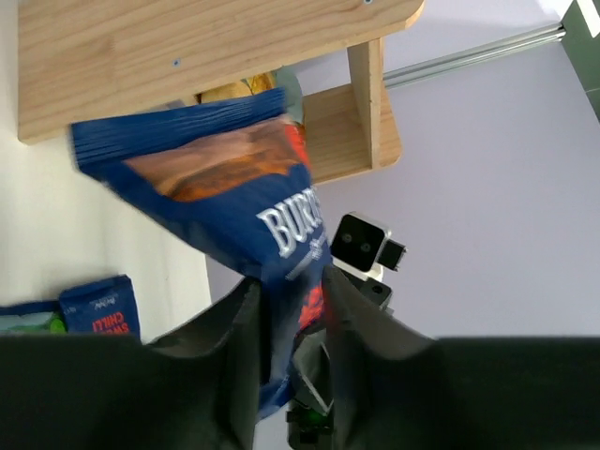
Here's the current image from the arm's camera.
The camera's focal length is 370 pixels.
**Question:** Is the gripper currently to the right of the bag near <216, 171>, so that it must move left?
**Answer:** yes

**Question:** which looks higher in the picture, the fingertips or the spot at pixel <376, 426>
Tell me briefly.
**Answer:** In the picture, the fingertips appear higher than the spot at pixel <376, 426>.

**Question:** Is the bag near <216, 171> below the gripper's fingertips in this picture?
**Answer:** No.

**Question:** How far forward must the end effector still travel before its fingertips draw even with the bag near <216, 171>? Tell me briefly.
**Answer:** 2.0 cm in the pointing direction.

